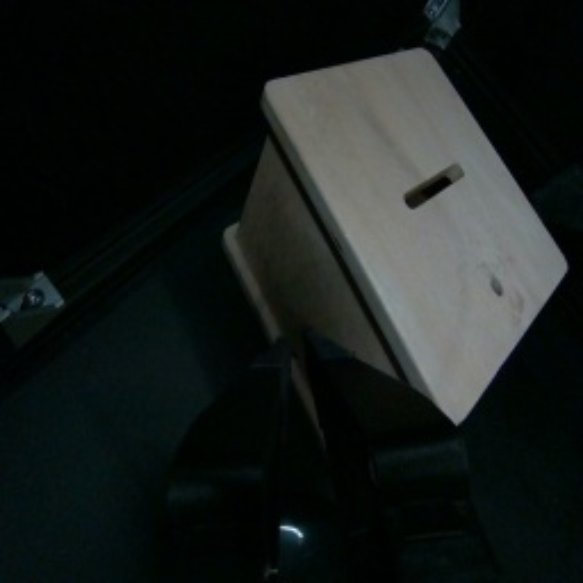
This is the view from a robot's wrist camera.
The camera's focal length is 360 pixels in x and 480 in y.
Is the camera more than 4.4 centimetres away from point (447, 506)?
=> yes
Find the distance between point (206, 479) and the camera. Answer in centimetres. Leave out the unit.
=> 7.0
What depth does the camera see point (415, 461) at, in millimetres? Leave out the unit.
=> 71
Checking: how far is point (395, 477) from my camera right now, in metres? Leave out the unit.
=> 0.070
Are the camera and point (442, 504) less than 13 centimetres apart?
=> yes
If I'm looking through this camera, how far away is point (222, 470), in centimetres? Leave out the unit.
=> 7.1
